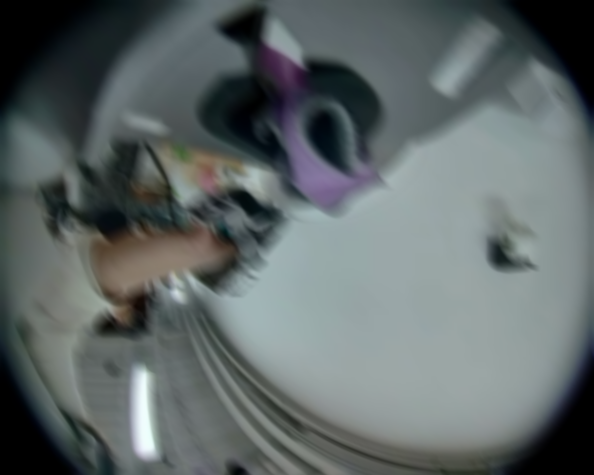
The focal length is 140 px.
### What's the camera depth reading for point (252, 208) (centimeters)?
24.2 centimetres

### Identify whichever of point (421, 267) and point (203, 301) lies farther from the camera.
point (203, 301)

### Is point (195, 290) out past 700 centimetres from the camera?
no

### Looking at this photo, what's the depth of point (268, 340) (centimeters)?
110.7 centimetres

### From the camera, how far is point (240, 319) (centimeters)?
148.0 centimetres

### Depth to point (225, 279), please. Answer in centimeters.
19.1 centimetres

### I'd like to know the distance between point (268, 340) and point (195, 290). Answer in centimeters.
364.5 centimetres

